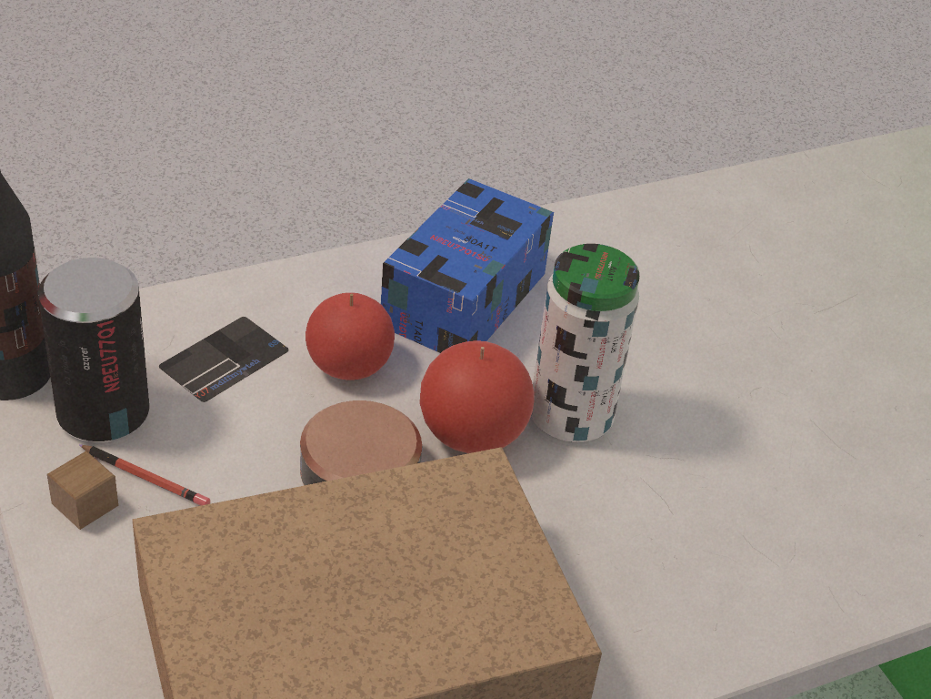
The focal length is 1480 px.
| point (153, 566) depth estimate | 88.9 cm |
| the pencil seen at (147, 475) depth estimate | 102.9 cm |
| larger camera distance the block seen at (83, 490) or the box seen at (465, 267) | The box |
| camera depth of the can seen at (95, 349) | 99.3 cm |
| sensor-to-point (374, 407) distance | 105.6 cm |
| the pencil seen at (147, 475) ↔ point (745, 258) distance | 54.9 cm |
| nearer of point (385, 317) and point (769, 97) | Point (385, 317) |
